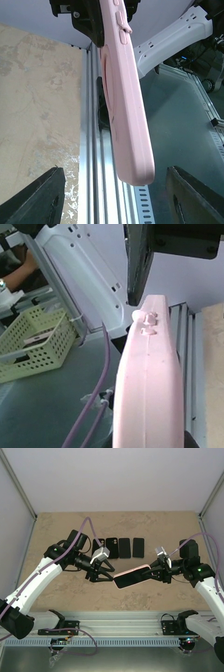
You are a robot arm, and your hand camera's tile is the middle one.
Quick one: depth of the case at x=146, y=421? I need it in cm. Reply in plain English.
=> Somewhere near 6 centimetres.
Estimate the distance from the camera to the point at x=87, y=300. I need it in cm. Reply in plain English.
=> Looks like 88 centimetres.
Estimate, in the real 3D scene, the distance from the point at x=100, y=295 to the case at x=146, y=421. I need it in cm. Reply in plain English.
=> Straight line: 43 centimetres.
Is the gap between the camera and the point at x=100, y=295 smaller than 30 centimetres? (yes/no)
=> no
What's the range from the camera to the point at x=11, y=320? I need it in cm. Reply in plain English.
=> 141 centimetres from the camera.
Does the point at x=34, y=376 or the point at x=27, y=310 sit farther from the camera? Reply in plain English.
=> Looks like the point at x=27, y=310.
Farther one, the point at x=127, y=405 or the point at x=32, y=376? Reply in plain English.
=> The point at x=32, y=376 is farther.
